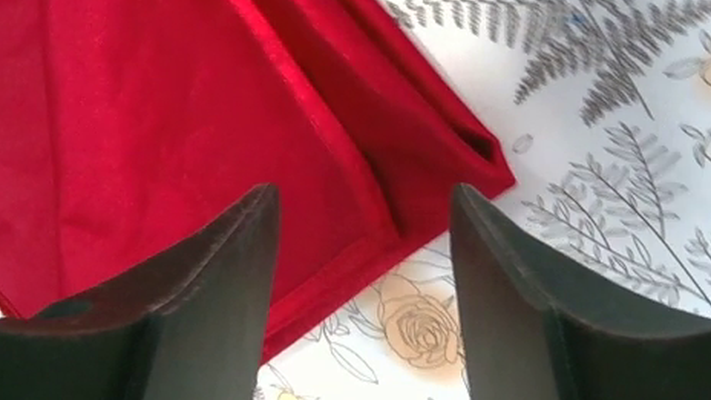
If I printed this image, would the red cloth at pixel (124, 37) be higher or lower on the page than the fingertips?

higher

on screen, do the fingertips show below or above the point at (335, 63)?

below

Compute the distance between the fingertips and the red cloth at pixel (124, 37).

about 118 mm

